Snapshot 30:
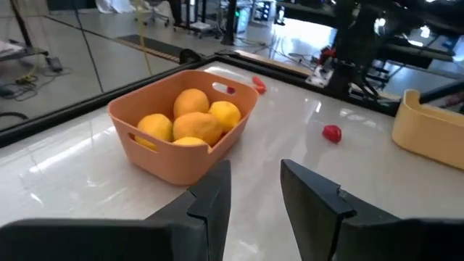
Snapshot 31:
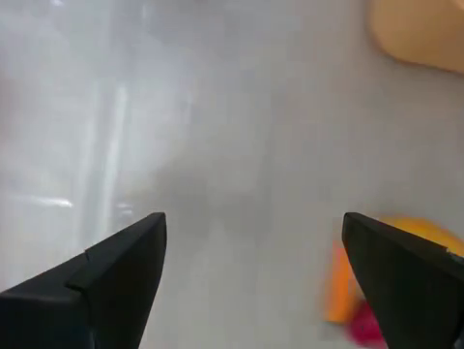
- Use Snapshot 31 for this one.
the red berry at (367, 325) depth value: 20.3 centimetres.
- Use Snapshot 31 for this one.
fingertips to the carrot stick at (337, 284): 13.6 centimetres.
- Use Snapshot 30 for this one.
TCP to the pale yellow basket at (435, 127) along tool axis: 27.1 centimetres.
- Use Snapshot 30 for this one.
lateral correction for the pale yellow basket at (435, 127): Right.
